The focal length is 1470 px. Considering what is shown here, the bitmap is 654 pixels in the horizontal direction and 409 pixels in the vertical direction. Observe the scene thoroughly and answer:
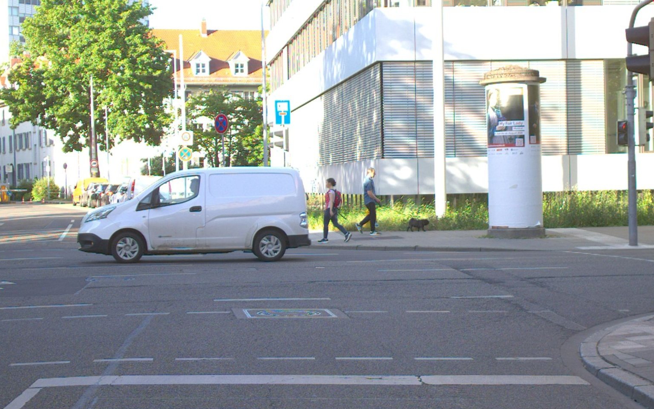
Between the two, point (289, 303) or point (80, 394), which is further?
point (289, 303)

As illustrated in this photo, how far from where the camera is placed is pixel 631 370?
11973 millimetres

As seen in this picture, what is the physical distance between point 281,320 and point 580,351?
367 centimetres

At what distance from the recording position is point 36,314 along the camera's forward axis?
17.2 m

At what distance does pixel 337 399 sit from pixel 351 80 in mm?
47055

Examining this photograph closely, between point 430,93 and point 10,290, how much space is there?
2762 cm

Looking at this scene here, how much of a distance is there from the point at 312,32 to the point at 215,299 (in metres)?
56.3

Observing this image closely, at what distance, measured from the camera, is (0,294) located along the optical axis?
20517 millimetres

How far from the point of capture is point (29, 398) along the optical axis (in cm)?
1064

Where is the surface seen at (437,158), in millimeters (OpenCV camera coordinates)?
(3564, -1473, 47068)

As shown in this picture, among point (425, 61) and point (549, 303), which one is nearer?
point (549, 303)

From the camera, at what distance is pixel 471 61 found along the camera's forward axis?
1860 inches

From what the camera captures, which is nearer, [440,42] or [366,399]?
[366,399]

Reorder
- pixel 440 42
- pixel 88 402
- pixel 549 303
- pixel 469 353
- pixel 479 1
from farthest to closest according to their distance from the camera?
pixel 479 1 > pixel 440 42 > pixel 549 303 > pixel 469 353 > pixel 88 402

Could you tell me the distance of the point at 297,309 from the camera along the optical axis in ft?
56.5

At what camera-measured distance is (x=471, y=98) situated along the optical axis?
47.3 meters

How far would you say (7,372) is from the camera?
40.2 feet

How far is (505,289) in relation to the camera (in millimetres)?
19913

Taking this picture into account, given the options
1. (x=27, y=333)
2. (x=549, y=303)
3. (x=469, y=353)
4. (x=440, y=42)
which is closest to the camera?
(x=469, y=353)

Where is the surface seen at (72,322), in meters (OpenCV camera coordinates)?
(-2.80, 1.29, 16.19)

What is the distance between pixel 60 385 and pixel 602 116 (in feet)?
126

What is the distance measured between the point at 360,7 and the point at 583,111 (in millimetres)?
11284

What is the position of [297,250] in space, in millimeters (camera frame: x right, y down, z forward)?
(-567, 890, 28331)
